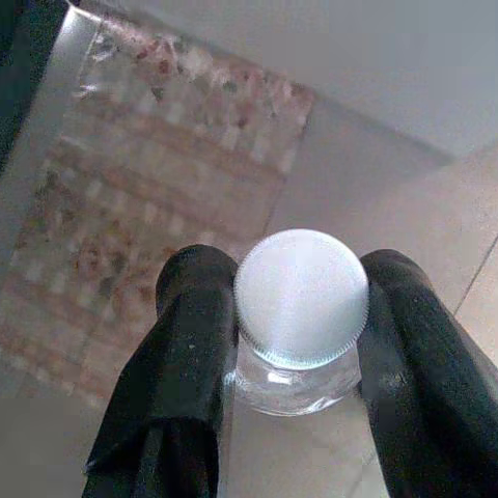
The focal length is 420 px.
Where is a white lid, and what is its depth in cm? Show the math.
Pixel: (300, 282)
Opposite edges: (301, 229), (301, 368)
Span in the image = 368 - 229 = 139 px
Physical span ≈ 2.9 cm
Depth = focal length * physical span / span in the image = 420 * 2.9 / 139 = 8.8 cm
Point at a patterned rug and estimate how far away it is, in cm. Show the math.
Pixel: (171, 156)
Opposite edges: (72, 392), (212, 53)
Span in the image = sqrt((212 - 72)^2 + (392 - 53)^2) = 367 px
Physical span ≈ 63.6 cm
Depth = focal length * physical span / span in the image = 420 * 63.6 / 367 = 72.8 cm
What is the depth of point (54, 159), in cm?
73.1
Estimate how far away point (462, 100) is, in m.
0.476
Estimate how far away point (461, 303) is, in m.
0.677
